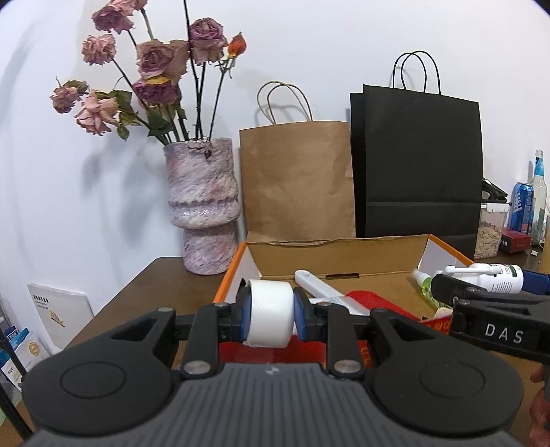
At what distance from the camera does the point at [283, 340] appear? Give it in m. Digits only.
0.120
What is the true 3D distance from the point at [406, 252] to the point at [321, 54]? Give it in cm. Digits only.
42.7
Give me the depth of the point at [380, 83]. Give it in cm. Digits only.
44.3
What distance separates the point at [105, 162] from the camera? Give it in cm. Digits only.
53.5
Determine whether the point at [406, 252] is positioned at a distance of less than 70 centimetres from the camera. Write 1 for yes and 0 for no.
1
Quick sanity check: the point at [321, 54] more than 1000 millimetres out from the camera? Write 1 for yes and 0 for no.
0
